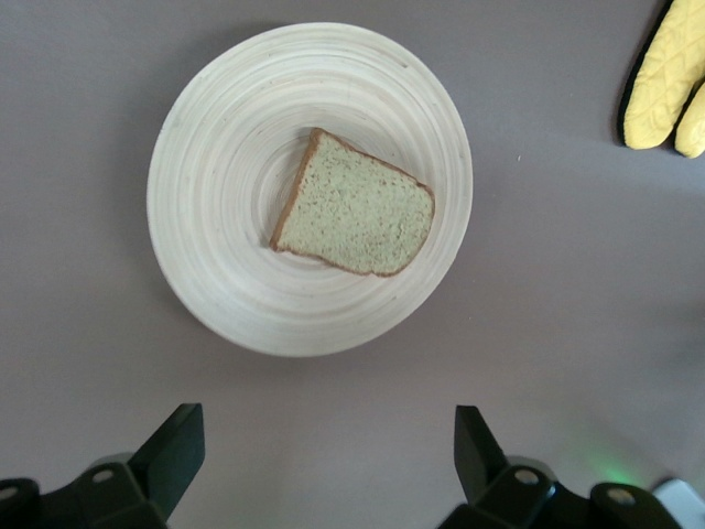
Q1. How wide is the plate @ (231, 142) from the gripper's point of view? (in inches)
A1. 11.6 inches

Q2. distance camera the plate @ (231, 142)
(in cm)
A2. 35.3 centimeters

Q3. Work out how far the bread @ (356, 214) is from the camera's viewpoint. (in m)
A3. 0.405 meters

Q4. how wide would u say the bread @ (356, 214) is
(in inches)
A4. 5.6 inches

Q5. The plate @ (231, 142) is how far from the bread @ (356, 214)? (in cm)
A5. 12.7 centimeters

